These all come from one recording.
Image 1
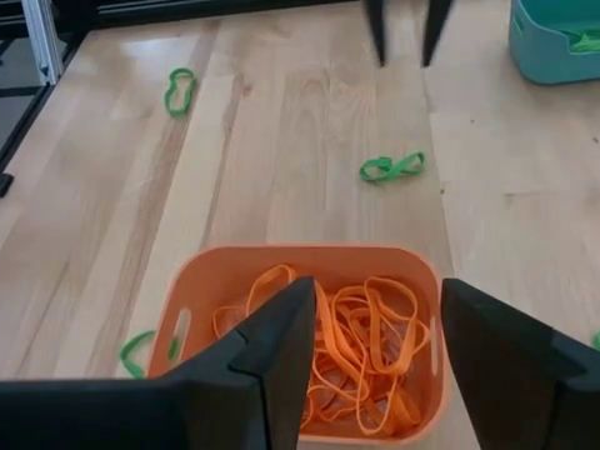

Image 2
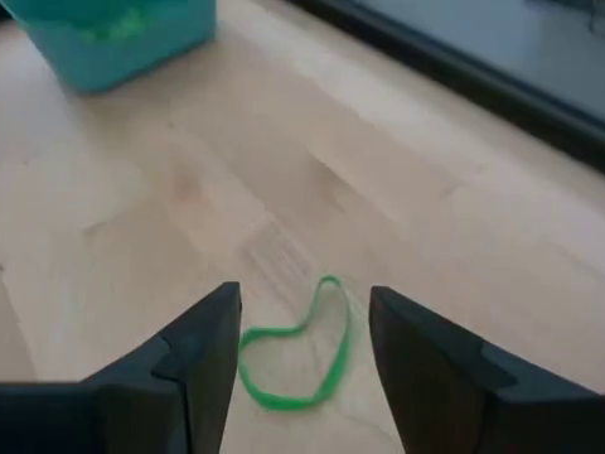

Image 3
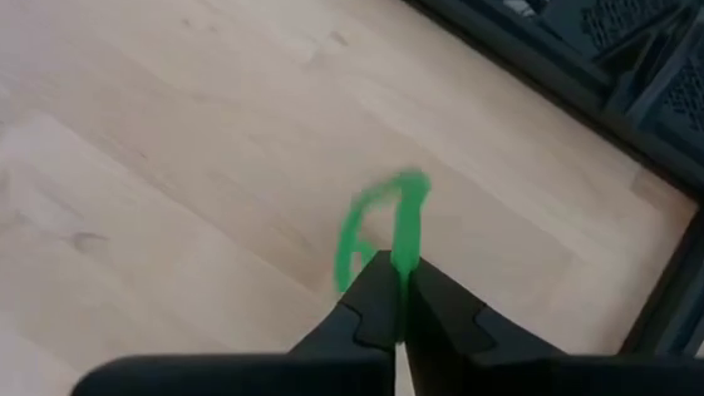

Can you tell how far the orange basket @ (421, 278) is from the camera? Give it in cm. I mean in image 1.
22.5 cm
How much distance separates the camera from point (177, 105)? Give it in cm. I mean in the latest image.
21.0 cm
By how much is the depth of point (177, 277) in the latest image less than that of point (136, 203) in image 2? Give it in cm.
3.6 cm
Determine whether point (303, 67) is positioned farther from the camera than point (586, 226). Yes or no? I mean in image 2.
Yes
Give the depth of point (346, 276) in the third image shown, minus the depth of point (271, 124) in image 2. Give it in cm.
-7.2 cm
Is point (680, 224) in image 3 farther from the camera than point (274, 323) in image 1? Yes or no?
Yes
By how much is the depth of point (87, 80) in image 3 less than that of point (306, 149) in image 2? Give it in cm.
5.3 cm
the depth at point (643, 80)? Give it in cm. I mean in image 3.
19.7 cm
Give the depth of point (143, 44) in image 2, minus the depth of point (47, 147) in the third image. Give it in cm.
9.3 cm
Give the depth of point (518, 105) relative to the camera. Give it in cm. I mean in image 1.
34.9 cm
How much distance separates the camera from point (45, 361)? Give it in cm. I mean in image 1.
30.1 cm
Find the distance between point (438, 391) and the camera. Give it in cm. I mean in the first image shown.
18.8 cm
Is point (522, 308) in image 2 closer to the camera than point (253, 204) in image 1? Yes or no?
Yes
